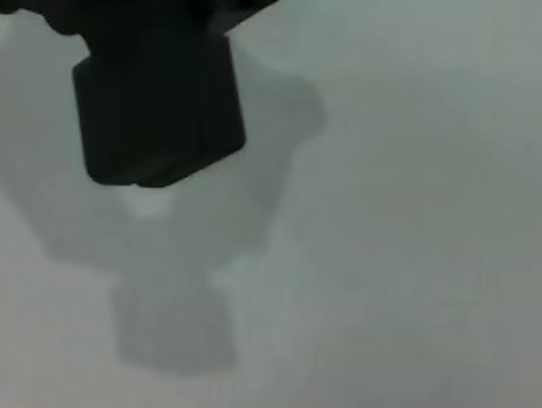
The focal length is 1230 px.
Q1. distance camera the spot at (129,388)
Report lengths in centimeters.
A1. Approximately 26.0 cm

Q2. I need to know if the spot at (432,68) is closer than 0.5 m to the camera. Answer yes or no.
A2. Yes

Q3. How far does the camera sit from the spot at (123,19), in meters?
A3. Approximately 0.183 m

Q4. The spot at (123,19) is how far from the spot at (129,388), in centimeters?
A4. Approximately 10.1 cm

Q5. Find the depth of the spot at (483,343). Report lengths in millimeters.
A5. Approximately 303 mm

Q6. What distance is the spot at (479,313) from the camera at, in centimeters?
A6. Approximately 30.7 cm

